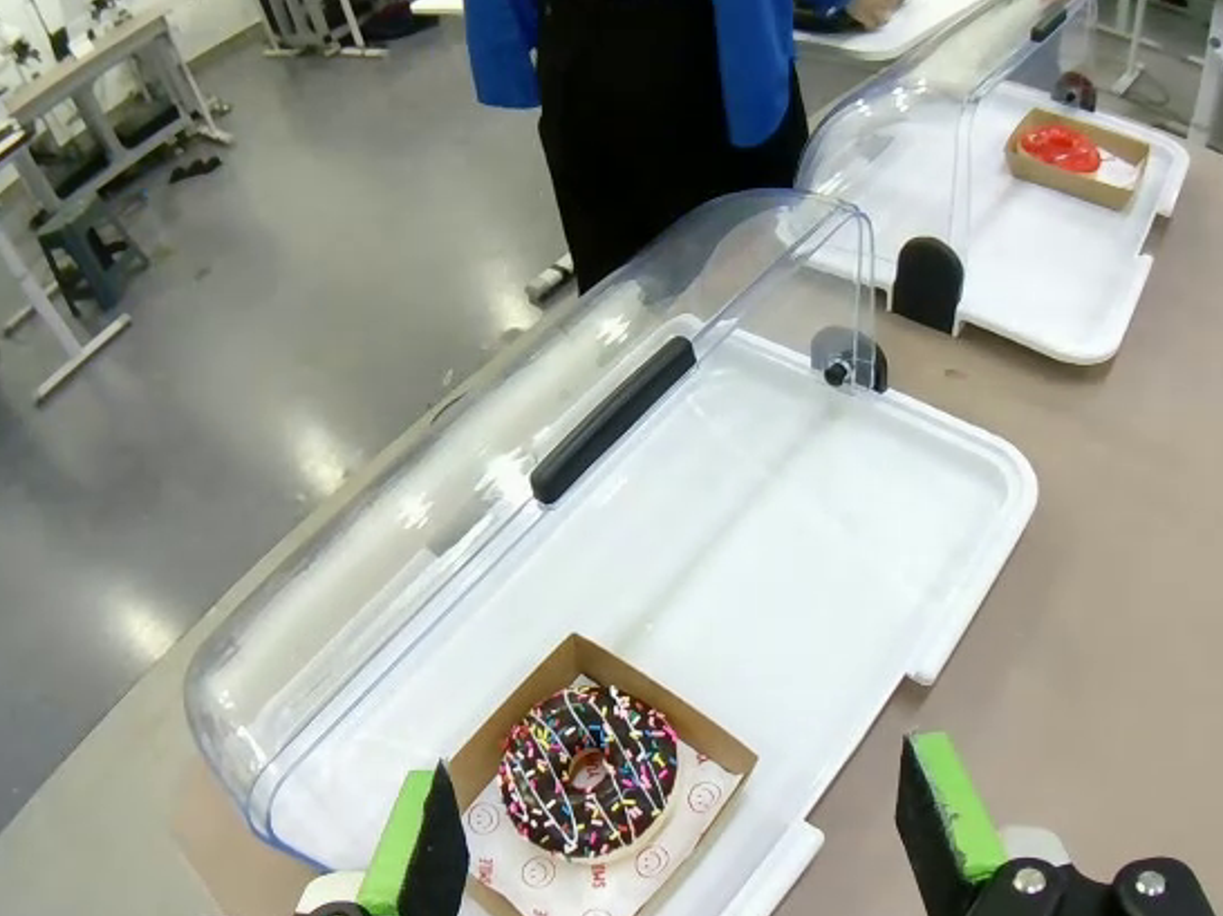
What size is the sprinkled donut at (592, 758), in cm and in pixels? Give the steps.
Real size: about 8.9 cm
Edges: (548, 850), (625, 695)
Apparent size = sqrt((625 - 548)^2 + (850 - 695)^2) = 173 px
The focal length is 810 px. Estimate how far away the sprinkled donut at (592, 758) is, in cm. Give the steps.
Depth = focal length * real size / apparent size = 810 * 8.9 / 173 = 41.7 cm
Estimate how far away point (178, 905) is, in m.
1.255
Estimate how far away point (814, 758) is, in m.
0.416
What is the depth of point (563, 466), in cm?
30.8
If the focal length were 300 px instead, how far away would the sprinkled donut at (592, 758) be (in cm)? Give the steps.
Depth = focal length * real size / apparent size = 300 * 8.9 / 173 = 15.4 cm
